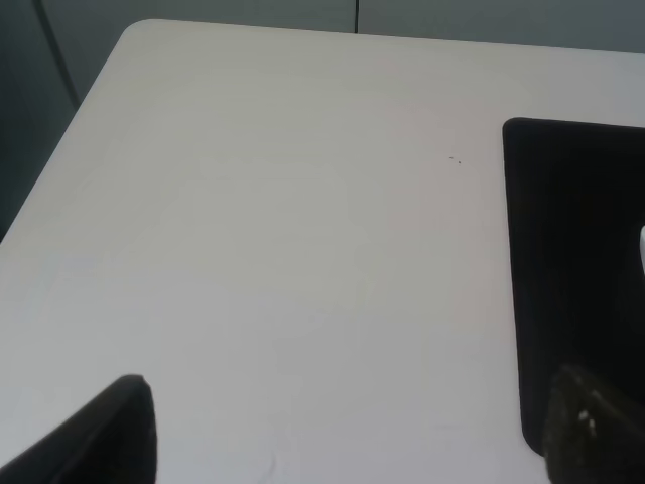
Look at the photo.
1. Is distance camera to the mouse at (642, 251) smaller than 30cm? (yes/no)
no
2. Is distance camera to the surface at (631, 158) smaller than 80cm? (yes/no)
yes
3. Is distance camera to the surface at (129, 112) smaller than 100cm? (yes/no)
yes
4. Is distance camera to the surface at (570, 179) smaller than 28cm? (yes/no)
no
